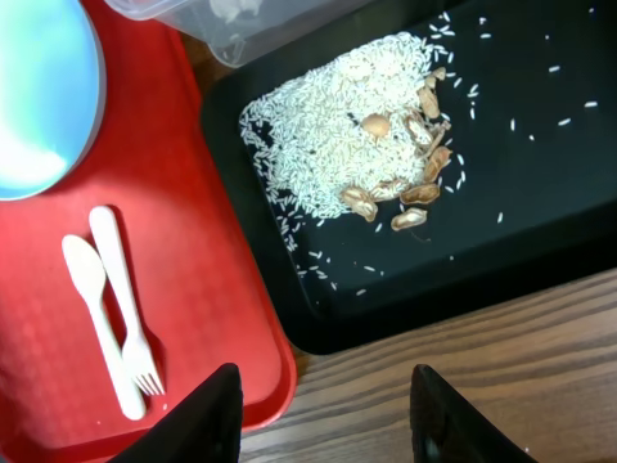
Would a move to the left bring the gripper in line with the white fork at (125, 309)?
Yes.

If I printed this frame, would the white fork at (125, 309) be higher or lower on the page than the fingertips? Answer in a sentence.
In the frame, the white fork at (125, 309) appears higher than the fingertips.

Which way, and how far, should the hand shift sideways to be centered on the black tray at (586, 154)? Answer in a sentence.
The left/right gap between the gripper fingers and the black tray at (586, 154) measures 16.0 cm right.

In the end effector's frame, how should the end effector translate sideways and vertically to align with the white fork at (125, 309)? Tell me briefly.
Move the gripper 16.1 cm left and 12.4 cm down.

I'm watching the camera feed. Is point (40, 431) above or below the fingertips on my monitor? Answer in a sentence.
In the image, point (40, 431) is below the fingertips.

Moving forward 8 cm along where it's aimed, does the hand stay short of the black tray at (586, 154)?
Yes.

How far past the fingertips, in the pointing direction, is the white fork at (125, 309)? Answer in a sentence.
Only counting the approach direction, the white fork at (125, 309) is forward of the fingertip plane by 20.3 cm.

